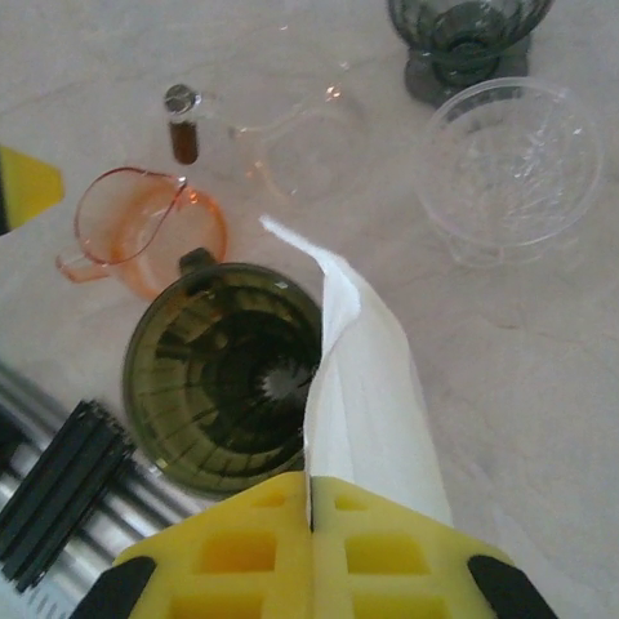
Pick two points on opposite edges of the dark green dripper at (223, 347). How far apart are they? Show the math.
Real size ≈ 10.6 cm
Edge pixels: (199, 492), (238, 263)
Size in pixels = √((238 - 199)² + (492 - 263)²) = 232 px
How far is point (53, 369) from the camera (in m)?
0.461
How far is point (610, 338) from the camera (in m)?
0.338
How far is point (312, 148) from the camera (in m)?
0.427
